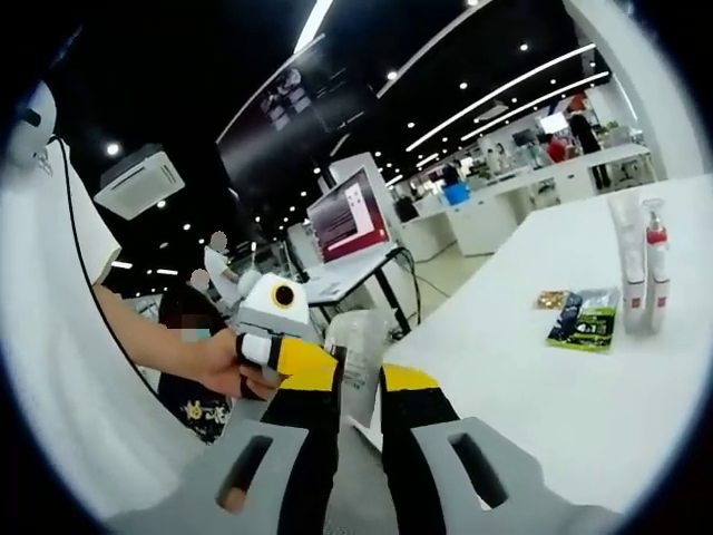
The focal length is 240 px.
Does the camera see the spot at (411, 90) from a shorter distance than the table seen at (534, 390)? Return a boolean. False
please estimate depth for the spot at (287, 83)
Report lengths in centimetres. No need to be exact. It's roughly 54cm from the lens.
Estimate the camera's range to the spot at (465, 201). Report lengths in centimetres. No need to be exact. About 279cm from the camera.
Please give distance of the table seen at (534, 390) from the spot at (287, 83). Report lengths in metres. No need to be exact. The distance is about 0.90m.
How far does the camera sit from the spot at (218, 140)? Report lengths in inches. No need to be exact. Its depth is about 28in.
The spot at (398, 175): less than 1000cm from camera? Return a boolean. True
